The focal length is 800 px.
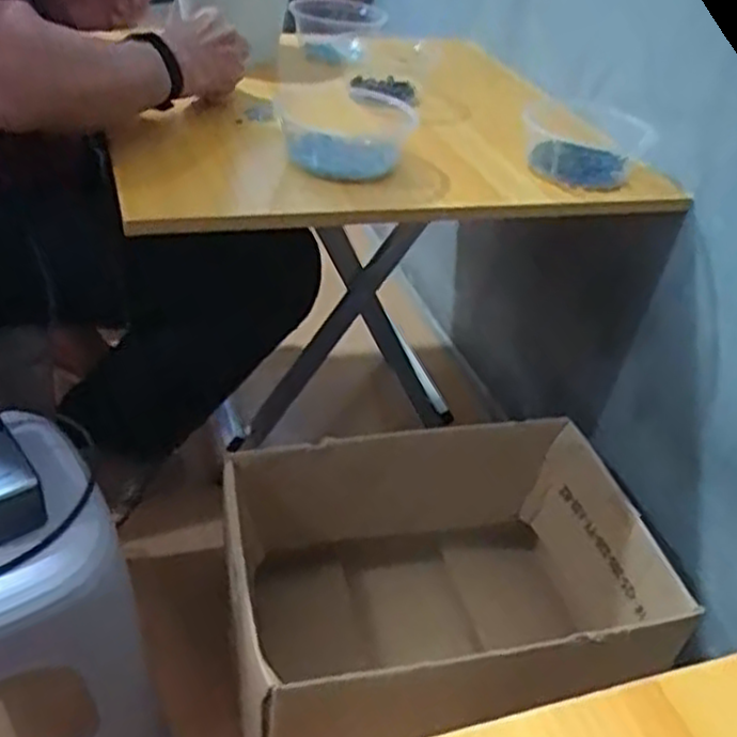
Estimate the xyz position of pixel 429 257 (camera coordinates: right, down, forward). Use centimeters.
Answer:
(10.1, -18.1, 130.4)

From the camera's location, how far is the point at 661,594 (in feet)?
2.569

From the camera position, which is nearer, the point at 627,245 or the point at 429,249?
the point at 627,245

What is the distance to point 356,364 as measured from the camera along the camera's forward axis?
52.85 inches

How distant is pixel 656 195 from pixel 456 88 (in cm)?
31.8

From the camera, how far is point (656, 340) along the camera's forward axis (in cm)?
89.8

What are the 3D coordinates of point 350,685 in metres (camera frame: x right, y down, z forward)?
(-0.014, 0.260, 0.655)

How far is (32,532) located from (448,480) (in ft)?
1.575

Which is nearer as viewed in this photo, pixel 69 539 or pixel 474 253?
pixel 69 539

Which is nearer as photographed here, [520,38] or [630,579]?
[630,579]

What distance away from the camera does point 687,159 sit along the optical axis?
2.737 feet

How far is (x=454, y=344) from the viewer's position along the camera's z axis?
1386 millimetres

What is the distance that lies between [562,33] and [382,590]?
2.463ft

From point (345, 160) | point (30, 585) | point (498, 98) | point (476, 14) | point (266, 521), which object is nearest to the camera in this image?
point (30, 585)

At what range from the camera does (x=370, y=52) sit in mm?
1018

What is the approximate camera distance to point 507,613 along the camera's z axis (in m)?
1.036

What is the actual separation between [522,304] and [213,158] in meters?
0.545

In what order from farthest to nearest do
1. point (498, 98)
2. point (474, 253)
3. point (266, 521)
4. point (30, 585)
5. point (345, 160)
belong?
point (474, 253) → point (498, 98) → point (266, 521) → point (345, 160) → point (30, 585)

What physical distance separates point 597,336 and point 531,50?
40.2 cm

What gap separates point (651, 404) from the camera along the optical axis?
92.3 centimetres

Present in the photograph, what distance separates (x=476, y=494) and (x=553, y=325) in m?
0.285

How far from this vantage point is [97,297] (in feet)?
2.811

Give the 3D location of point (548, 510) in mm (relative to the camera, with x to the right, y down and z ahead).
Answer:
(216, 170, 959)
